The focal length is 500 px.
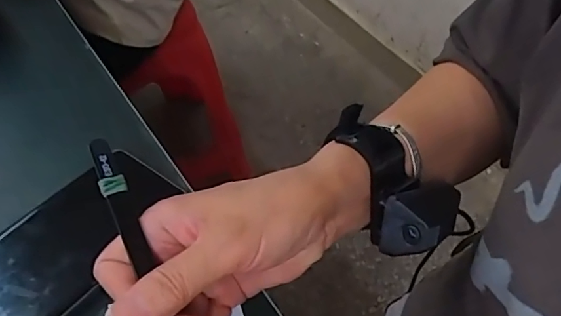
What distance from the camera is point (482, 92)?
1.164 feet

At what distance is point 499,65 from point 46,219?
313 mm

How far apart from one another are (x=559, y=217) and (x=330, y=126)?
1.19 metres

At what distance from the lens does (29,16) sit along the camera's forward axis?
46.9 cm

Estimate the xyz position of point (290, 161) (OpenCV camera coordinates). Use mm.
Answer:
(32, 13, 1324)

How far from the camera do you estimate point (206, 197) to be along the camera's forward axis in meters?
0.26

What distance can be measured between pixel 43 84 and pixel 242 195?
26.5 cm

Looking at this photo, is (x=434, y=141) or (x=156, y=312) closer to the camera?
(x=156, y=312)

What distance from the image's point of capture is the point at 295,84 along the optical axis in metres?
1.50

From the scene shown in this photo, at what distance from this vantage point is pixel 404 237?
0.26 meters

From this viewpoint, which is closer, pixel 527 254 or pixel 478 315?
pixel 527 254

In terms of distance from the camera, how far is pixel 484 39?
347 mm

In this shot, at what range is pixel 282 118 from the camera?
141.0 cm

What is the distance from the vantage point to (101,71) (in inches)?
17.20

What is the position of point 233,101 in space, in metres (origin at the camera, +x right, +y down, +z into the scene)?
(-0.127, -0.157, 1.450)

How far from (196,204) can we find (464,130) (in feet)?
0.66

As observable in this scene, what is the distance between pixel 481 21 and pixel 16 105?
0.36 m

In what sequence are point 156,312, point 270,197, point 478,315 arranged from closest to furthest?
point 156,312
point 270,197
point 478,315

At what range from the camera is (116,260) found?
0.813 ft

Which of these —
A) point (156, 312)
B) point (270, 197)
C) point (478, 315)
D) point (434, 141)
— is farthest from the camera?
point (434, 141)

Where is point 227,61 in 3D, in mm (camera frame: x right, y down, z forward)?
(-154, -285, 1546)

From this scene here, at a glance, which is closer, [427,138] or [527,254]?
[527,254]

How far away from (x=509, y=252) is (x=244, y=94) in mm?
1254
